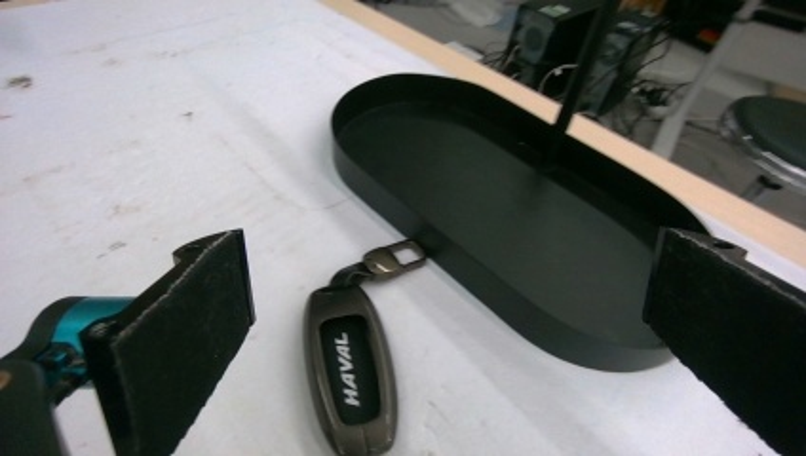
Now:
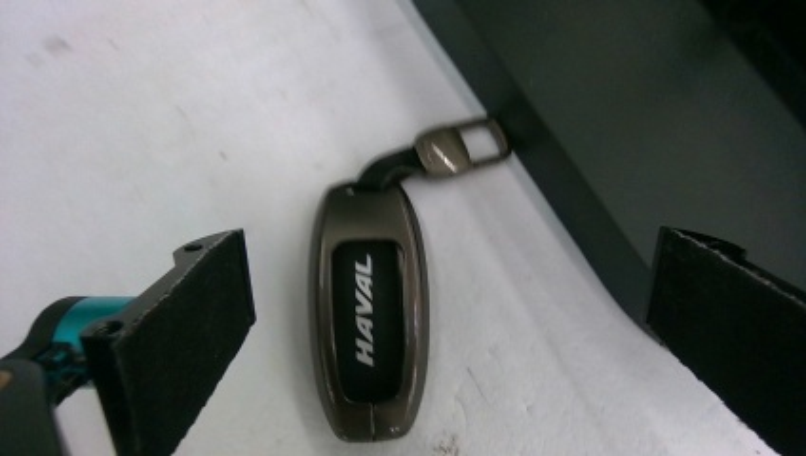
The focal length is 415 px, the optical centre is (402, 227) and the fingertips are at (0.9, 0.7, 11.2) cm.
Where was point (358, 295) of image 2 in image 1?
[340, 359]
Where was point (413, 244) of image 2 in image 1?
[373, 319]
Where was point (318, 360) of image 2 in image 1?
[318, 404]
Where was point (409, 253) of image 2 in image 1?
[372, 324]
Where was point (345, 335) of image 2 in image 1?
[335, 385]
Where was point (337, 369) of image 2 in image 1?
[334, 407]
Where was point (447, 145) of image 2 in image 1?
[384, 257]
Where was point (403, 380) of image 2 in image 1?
[382, 407]
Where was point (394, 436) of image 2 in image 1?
[382, 451]
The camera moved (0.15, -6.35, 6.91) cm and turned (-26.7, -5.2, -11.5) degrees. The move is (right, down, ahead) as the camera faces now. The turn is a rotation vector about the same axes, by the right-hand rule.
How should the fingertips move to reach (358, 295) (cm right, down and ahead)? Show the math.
Match in image 1: (340, 359)
Lens distortion: small
With the camera's turn undone = (340, 359) rotated by (26.7, 5.2, 11.5) degrees = (375, 151)
Parallax in y = 151 - 295 = -144 px
Pixels from centre = 151 - 227 = -76 px
Depth = (focal length · move down - pixels from centre · move ahead) / parallax = (415 · (-6.35) - (-76) · 6.91) / (-144) = (-2635.25 - (-525.16)) / (-144) = -2110.09 / (-144) = 14.7 cm
Right of the camera = (x - centre x) · depth / focal length = (358 - 402) · 14.7 / 415 = -1.6 cm
Down from the camera = (y - centre y) · depth / focal length = (295 - 227) · 14.7 / 415 = 2.4 cm
From the fingertips = (right, down, depth) - fingertips = (-1.6, 2.4, 14.7) - (0.9, 0.7, 11.2) = (-2.5, 1.7, 3.5) cm
Between the fingers? no
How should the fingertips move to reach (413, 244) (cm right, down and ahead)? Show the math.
Match in image 1: (373, 319)
Lens distortion: small
With the camera's turn undone = (373, 319) rotated by (26.7, 5.2, 11.5) degrees = (413, 119)
Parallax in y = 119 - 244 = -125 px
Pixels from centre = 119 - 227 = -108 px
Depth = (focal length · move down - pixels from centre · move ahead) / parallax = (415 · (-6.35) - (-108) · 6.91) / (-125) = (-2635.25 - (-746.28)) / (-125) = -1888.97 / (-125) = 15.1 cm
Right of the camera = (x - centre x) · depth / focal length = (413 - 402) · 15.1 / 415 = 0.4 cm
Down from the camera = (y - centre y) · depth / focal length = (244 - 227) · 15.1 / 415 = 0.6 cm
From the fingertips = (right, down, depth) - fingertips = (0.4, 0.6, 15.1) - (0.9, 0.7, 11.2) = (-0.5, -0.1, 3.9) cm
Between the fingers? no
